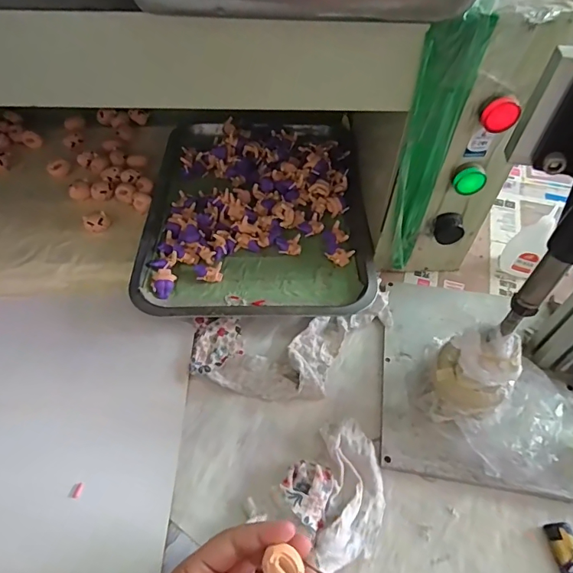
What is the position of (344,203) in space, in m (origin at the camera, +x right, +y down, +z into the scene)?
(0.072, -0.104, 0.543)

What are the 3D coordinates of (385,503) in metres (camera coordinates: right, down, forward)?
(0.082, 0.180, 0.370)

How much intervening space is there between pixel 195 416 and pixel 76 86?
0.355 m

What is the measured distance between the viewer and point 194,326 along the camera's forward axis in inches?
17.99

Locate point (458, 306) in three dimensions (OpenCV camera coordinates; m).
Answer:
(0.191, 0.022, 0.493)

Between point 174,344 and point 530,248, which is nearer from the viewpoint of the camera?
point 174,344

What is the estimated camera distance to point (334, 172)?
571 mm

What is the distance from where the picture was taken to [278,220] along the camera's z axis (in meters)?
0.521

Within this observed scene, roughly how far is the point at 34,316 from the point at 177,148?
0.294m

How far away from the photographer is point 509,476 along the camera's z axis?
37.3cm

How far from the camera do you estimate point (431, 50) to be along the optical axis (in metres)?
0.310

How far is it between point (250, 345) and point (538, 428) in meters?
0.275

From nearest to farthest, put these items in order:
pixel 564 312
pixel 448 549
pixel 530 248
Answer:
pixel 448 549
pixel 564 312
pixel 530 248

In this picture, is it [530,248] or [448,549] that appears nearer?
[448,549]

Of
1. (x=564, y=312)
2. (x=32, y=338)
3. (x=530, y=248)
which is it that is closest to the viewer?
(x=564, y=312)

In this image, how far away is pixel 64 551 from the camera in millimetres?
360

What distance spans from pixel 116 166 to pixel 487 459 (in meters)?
0.548

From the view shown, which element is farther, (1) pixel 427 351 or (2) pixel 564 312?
(1) pixel 427 351

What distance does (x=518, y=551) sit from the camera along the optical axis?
0.355 m

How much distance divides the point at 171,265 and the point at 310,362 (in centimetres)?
18.7

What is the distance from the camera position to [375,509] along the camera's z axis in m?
0.366

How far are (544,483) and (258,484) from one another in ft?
0.778

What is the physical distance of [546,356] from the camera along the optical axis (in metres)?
0.424
